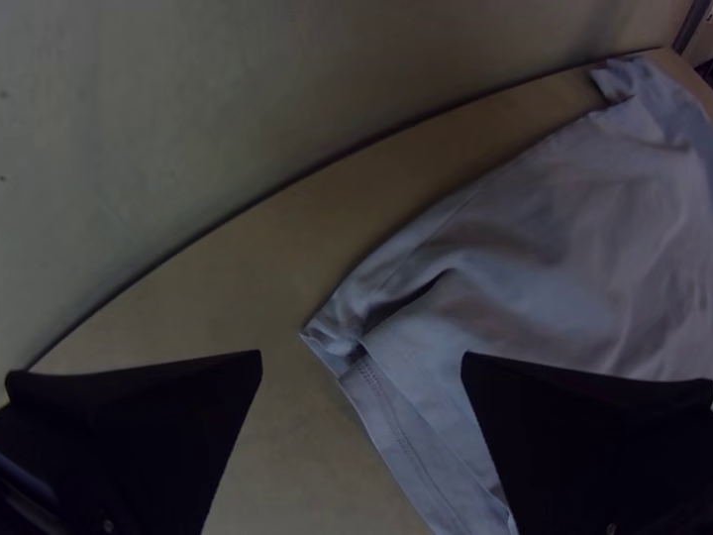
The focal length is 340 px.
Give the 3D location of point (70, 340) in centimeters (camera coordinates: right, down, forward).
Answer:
(-23.9, 6.0, 20.6)

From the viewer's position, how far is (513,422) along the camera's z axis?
7.2 cm

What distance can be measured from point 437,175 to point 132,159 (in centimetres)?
20.7

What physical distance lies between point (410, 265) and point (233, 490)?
0.183 meters

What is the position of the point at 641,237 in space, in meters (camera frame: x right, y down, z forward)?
(0.237, -0.026, 0.211)

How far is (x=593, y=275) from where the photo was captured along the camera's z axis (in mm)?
203

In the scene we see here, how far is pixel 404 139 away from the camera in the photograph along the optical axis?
0.253 meters

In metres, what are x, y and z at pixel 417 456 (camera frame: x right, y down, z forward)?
(0.034, 0.108, 0.172)

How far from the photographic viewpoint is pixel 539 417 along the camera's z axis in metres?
0.062

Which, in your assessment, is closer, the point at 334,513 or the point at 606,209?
the point at 334,513

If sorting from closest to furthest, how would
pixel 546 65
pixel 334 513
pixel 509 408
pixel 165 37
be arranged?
1. pixel 509 408
2. pixel 165 37
3. pixel 334 513
4. pixel 546 65

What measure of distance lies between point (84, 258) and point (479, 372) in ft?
0.860

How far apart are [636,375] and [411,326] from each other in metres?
0.174

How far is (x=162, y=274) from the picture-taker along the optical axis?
0.721 feet

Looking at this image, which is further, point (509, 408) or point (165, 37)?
point (165, 37)

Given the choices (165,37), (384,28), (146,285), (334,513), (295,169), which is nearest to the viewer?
(165,37)

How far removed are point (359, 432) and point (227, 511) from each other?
0.339 feet

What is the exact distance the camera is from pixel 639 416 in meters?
0.035

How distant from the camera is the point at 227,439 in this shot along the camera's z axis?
3.12 inches

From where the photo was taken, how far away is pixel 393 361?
7.56 inches

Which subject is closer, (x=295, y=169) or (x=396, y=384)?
(x=396, y=384)

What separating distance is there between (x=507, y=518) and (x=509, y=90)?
35.6cm

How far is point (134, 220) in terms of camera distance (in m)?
0.204
